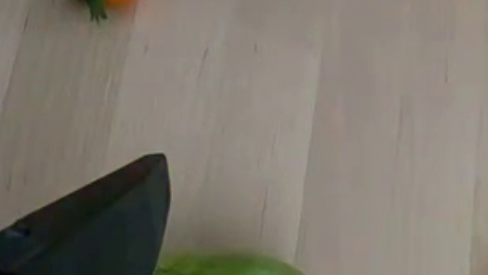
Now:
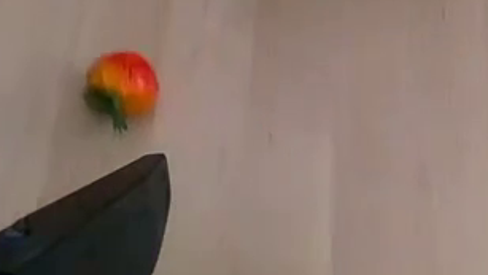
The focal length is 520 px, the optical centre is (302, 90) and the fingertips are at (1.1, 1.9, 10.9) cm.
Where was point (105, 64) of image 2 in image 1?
out of view
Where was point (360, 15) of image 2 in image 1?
out of view
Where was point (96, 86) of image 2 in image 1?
out of view
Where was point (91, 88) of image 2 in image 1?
out of view
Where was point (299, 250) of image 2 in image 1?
[274, 164]
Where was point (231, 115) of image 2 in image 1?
[217, 20]
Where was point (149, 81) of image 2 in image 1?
out of view
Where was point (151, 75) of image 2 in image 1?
out of view
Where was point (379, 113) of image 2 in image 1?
[369, 40]
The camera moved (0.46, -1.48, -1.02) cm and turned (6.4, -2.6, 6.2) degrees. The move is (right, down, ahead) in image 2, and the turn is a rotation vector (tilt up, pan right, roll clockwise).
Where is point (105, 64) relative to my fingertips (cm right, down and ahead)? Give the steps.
Same point in image 1: out of view, so can't triangulate
Depth by eye: about 24.4 cm
Right of the camera = (x - centre x) * depth / focal length = (105 - 302) * 24.4 / 520 = -9.2 cm
Down from the camera = (y - centre y) * depth / focal length = (64 - 90) * 24.4 / 520 = -1.2 cm
From the fingertips = (right, down, depth) - fingertips = (-9.2, -1.2, 24.4) - (1.1, 1.9, 10.9) = (-10.3, -3.1, 13.5) cm
If I closed now, would that point be between the fingertips? no
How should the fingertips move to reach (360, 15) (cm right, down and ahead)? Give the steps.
Same point in image 1: out of view, so can't triangulate
Depth by eye: about 30.7 cm
Right of the camera = (x - centre x) * depth / focal length = (360 - 302) * 30.7 / 520 = 3.4 cm
Down from the camera = (y - centre y) * depth / focal length = (15 - 90) * 30.7 / 520 = -4.4 cm
From the fingertips = (right, down, depth) - fingertips = (3.4, -4.4, 30.7) - (1.1, 1.9, 10.9) = (2.3, -6.3, 19.8) cm
If I closed now, would that point be between the fingertips? no
